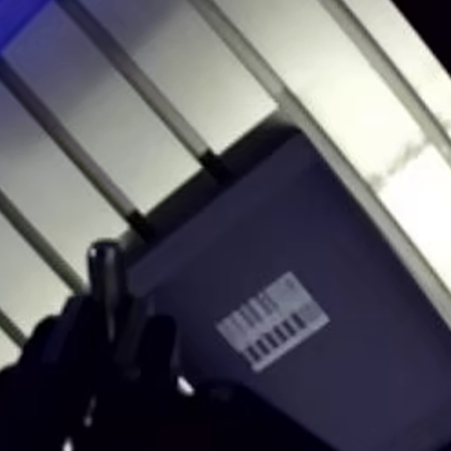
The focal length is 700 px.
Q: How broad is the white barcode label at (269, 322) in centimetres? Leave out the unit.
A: 3.6
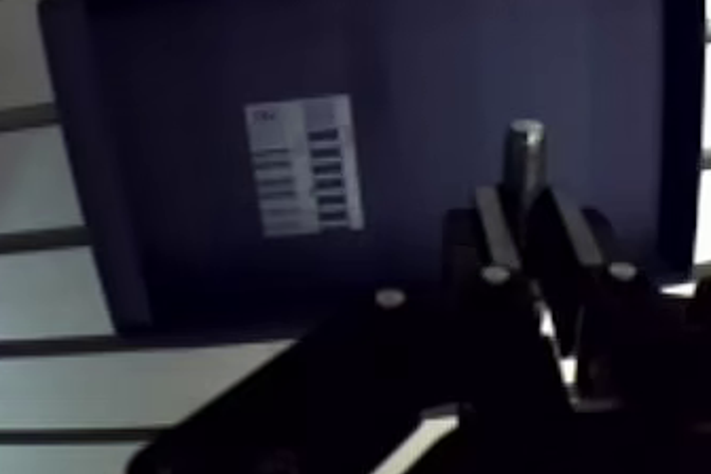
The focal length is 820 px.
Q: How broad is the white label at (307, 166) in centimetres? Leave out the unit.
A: 3.5
